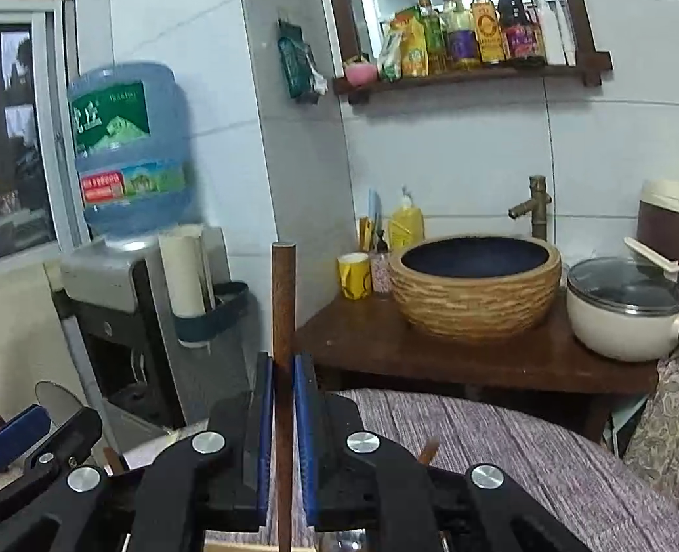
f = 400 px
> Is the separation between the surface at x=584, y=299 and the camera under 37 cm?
No
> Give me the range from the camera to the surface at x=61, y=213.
From the lens, the surface at x=61, y=213 is about 86.6 cm away.
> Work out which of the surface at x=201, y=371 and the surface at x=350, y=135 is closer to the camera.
For the surface at x=201, y=371 versus the surface at x=350, y=135, closer to the camera is the surface at x=201, y=371.
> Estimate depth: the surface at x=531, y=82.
The depth of the surface at x=531, y=82 is 87.0 cm.
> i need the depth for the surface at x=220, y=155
The surface at x=220, y=155 has a depth from the camera of 86.3 cm.
